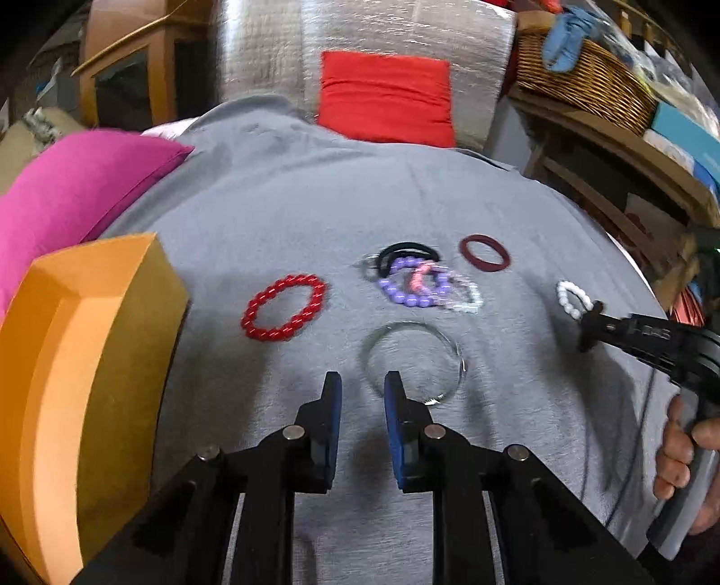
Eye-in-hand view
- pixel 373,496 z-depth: 11.7 cm.
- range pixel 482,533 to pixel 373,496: 9.5 cm.
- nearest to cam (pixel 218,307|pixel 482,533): Pixel 482,533.
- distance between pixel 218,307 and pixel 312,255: 9.1 cm.
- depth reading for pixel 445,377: 16.4 cm.
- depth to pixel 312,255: 23.5 cm.
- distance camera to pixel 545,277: 24.4 cm.
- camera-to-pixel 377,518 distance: 11.0 cm.
